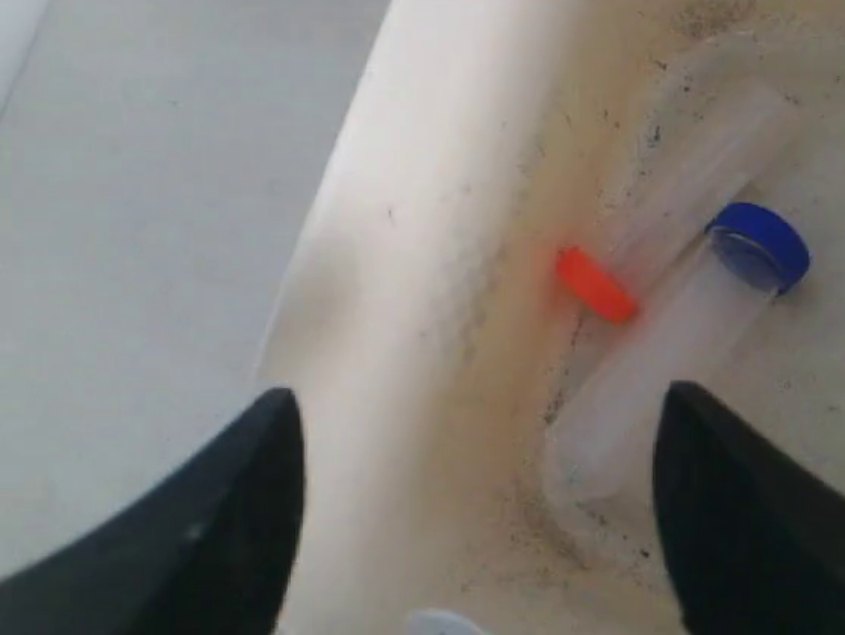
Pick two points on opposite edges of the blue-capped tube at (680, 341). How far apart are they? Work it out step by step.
Actual span: about 13.9 cm
Edges: (549, 501), (781, 219)
Apparent span = sqrt((781 - 549)^2 + (501 - 219)^2) = 365 px
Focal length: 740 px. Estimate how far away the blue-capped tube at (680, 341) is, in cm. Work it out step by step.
Distance from the camera = focal length * actual span / apparent span = 740 * 13.9 / 365 = 28.2 cm
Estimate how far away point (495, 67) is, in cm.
24.8
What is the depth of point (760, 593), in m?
0.082
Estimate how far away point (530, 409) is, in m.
0.302
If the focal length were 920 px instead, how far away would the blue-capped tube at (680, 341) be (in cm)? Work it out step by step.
Distance from the camera = focal length * actual span / apparent span = 920 * 13.9 / 365 = 35.0 cm
